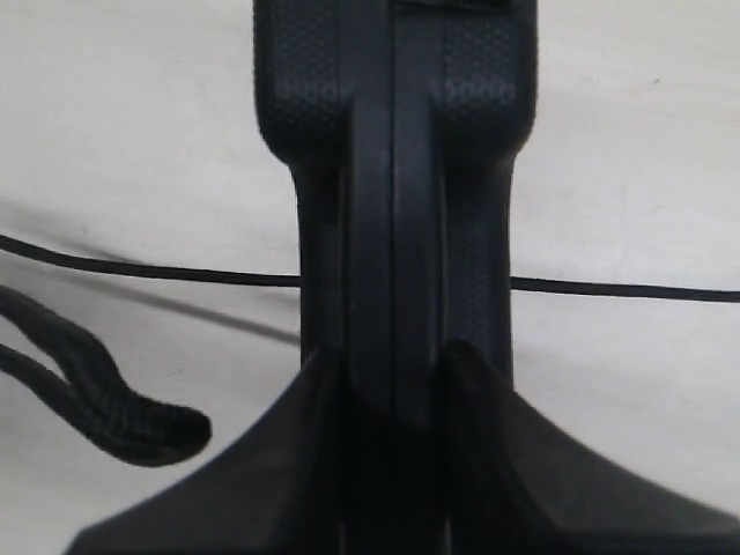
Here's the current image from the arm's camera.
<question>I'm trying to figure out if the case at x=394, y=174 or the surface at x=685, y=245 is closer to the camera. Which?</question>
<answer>The case at x=394, y=174.</answer>
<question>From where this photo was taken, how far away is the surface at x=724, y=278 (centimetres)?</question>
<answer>Roughly 31.6 centimetres from the viewpoint.</answer>
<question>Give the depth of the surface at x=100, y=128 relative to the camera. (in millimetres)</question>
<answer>That's 338 millimetres.</answer>
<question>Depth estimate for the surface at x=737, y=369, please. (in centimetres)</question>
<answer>Around 31.4 centimetres.</answer>
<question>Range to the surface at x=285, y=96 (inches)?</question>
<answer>Around 4.3 inches.</answer>
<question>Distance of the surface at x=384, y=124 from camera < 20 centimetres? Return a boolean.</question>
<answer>True</answer>
